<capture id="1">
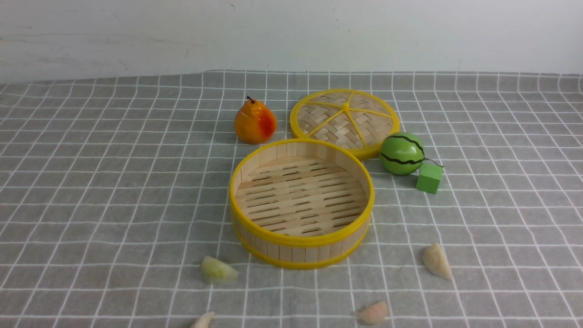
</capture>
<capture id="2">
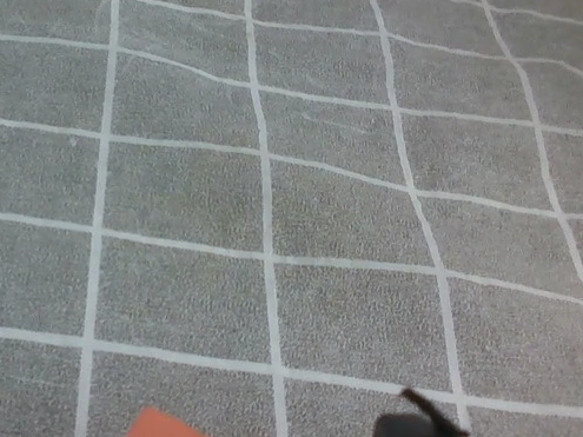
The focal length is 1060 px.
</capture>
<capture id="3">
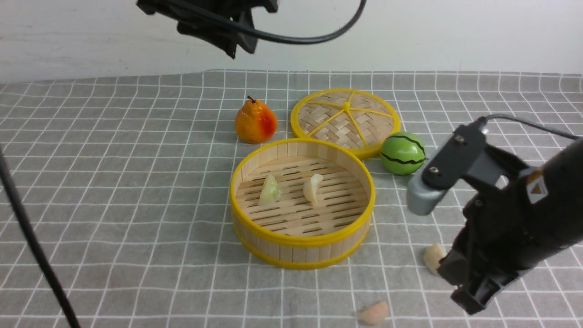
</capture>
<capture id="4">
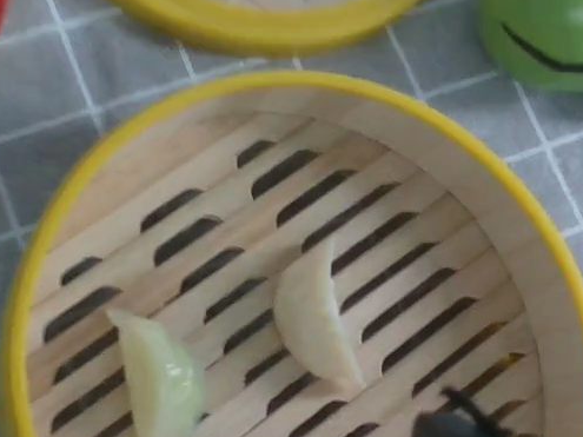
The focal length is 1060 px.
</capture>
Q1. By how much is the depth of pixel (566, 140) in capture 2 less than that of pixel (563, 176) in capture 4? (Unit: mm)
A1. 137 mm

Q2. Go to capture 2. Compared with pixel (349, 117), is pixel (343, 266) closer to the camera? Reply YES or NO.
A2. YES

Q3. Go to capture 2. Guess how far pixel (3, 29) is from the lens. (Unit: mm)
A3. 323 mm

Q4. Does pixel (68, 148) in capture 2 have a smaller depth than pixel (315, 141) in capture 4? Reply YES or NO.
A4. YES

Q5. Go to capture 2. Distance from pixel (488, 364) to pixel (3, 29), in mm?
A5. 173 mm

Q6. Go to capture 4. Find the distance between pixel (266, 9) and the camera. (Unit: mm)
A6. 447 mm

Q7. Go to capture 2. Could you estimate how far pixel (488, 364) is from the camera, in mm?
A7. 286 mm

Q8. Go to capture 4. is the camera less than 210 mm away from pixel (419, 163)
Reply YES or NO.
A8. NO

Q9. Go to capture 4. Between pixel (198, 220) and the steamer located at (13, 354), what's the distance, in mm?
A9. 105 mm

